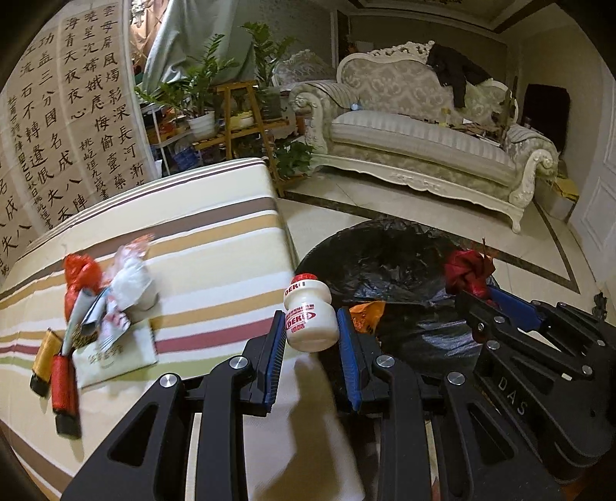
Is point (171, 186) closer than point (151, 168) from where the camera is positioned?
Yes

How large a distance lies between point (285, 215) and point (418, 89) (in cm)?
150.3

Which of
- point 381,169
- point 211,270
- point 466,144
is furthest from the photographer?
point 381,169

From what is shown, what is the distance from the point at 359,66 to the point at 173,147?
5.430ft

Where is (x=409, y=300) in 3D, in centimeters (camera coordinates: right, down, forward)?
(13.4, 5.6, 29.9)

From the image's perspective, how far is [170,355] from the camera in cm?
13.0

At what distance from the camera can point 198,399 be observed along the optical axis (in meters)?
0.063

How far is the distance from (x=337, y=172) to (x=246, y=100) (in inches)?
35.92

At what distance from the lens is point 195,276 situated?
0.600 ft

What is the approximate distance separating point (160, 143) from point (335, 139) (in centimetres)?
110.7

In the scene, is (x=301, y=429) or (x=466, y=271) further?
(x=466, y=271)

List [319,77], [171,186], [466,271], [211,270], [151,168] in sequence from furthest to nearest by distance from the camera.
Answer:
[319,77]
[151,168]
[171,186]
[211,270]
[466,271]

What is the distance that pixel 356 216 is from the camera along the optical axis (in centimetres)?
132.7

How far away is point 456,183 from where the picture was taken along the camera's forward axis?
4.091ft

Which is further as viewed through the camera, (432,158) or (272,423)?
(432,158)

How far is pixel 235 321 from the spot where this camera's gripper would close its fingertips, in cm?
5.6

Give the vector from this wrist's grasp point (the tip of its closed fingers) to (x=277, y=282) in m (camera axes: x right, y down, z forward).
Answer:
(-0.025, -0.017, 0.044)

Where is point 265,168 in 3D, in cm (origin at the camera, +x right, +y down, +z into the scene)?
(-7.1, -14.2, 34.6)

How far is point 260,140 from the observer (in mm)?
1258

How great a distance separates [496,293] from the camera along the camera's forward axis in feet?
0.420

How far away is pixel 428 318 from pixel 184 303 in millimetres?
277

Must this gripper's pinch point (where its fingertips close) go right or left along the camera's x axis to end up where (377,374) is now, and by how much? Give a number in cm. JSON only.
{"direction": "right", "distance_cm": 2.4}

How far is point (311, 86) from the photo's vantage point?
4.153 feet

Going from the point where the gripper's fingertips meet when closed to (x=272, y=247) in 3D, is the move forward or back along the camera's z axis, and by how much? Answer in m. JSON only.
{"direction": "forward", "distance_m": 0.073}

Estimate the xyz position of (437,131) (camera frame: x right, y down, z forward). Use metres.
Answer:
(0.774, -0.776, 1.135)

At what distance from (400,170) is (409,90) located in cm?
82.3

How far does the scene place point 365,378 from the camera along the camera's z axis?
73 millimetres
